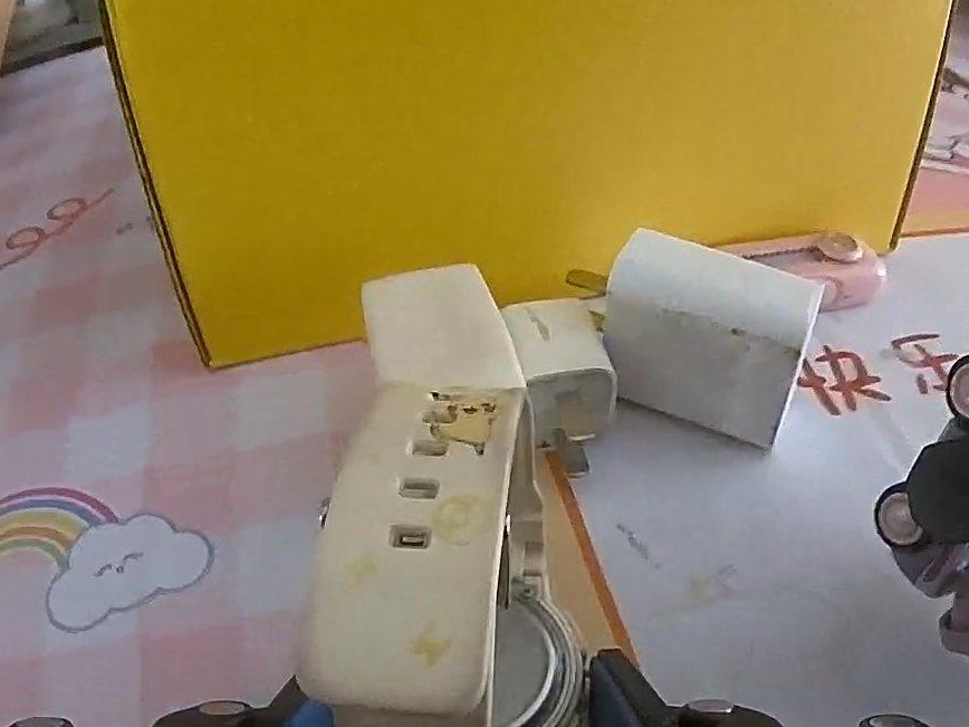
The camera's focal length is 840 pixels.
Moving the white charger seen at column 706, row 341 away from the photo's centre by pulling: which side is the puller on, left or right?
Right.
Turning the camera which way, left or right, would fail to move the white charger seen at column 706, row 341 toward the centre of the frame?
Left.
